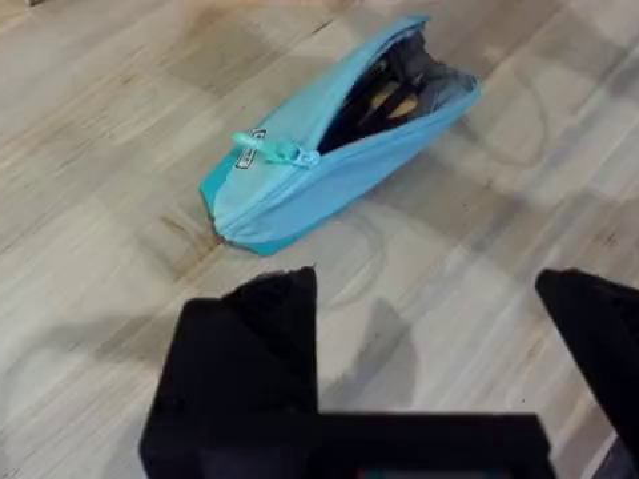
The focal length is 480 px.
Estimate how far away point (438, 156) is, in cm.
44.3
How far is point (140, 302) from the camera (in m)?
0.349
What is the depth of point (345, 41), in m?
0.442
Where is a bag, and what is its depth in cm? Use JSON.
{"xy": [365, 117], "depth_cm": 39.8}
